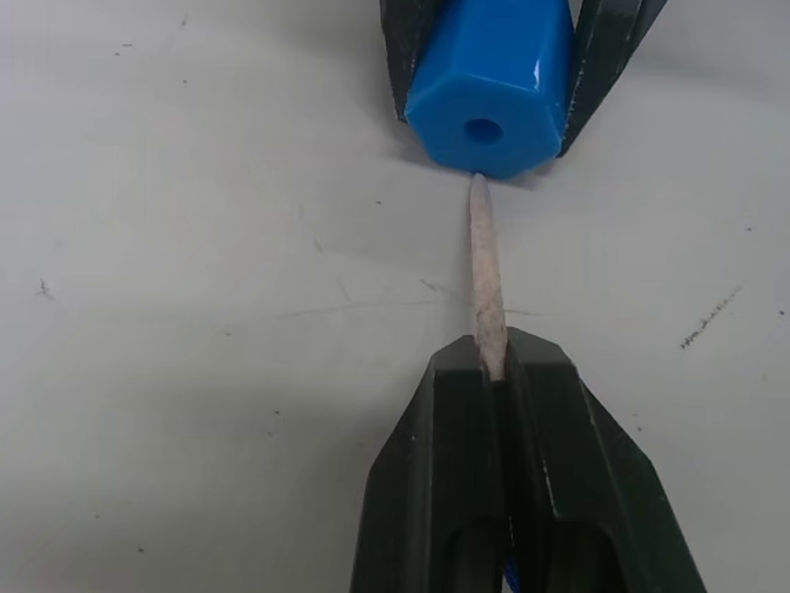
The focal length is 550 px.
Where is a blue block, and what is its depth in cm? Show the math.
Position in the image: (485, 108)
Endpoints: (419, 65), (567, 79)
Size in the image = sqrt((567 - 419)^2 + (79 - 65)^2) = 149 px
Physical size ≈ 2.7 cm
Distance from the camera = focal length * physical size / size in the image = 550 * 2.7 / 149 = 10.0 cm
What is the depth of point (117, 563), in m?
0.08
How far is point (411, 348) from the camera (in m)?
0.10
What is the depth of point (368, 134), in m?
0.12
